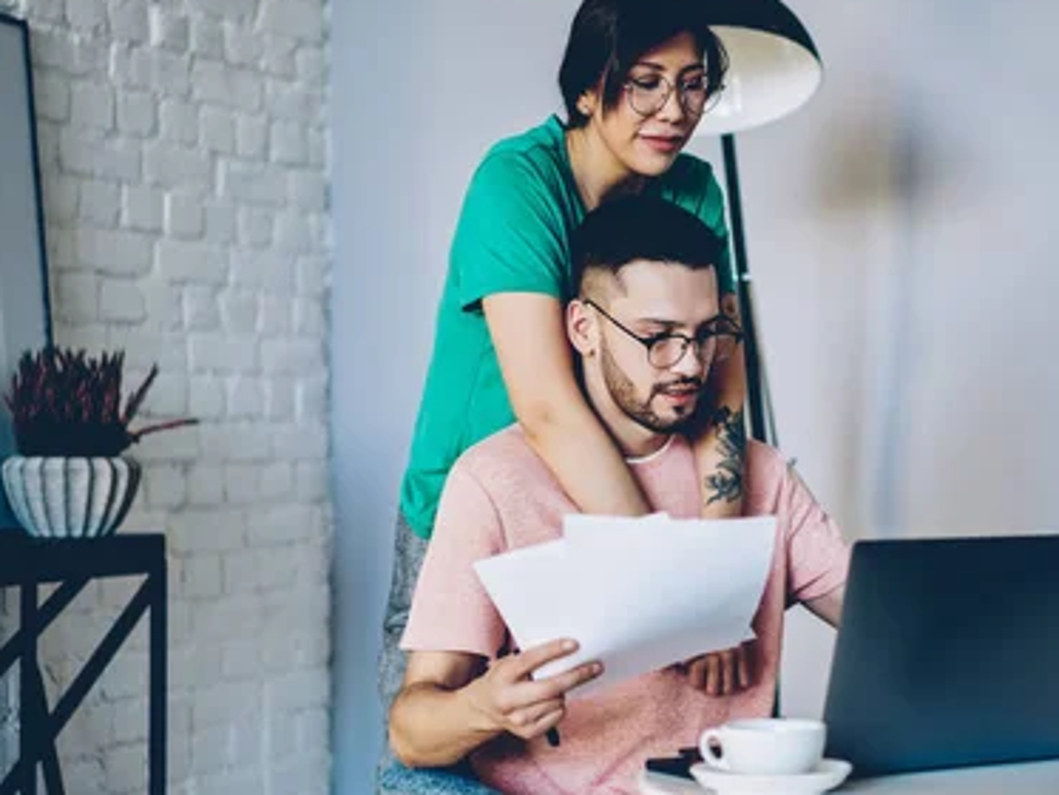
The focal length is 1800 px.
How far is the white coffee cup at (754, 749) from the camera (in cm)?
153.0
